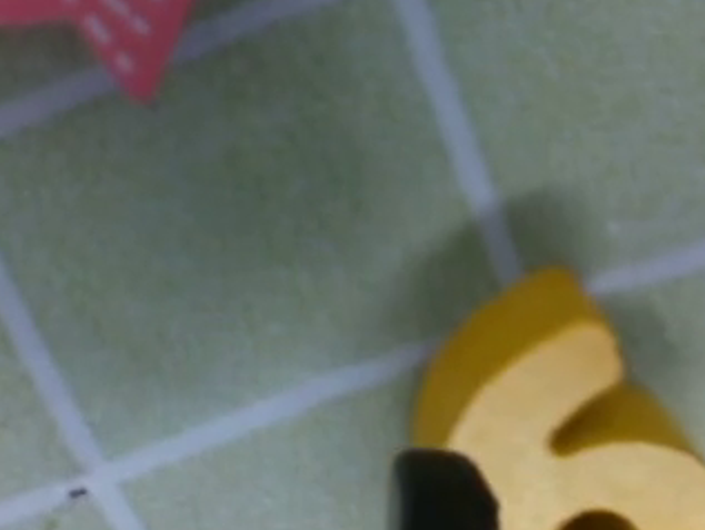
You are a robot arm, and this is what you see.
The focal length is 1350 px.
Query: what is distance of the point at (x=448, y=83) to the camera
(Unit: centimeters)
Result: 12.7 cm
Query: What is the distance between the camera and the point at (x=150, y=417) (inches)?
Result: 5.4 in
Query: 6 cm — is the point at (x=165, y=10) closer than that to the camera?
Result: no
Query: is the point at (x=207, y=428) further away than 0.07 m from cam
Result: yes
